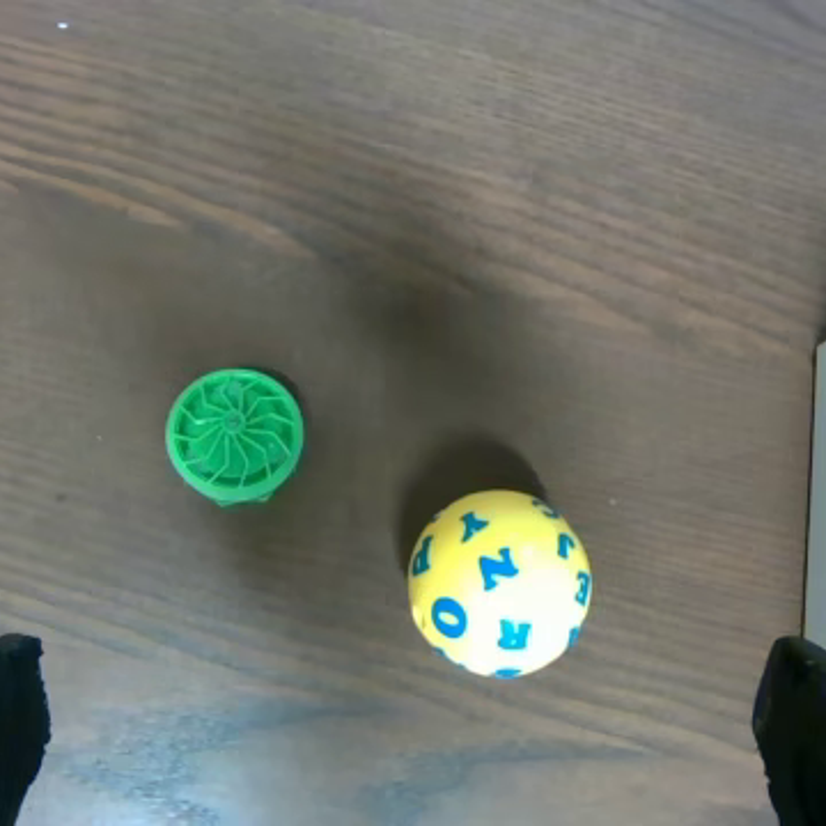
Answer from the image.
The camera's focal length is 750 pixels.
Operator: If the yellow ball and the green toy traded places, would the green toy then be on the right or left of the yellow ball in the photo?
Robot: right
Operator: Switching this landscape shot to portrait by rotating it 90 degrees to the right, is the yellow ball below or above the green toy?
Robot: below
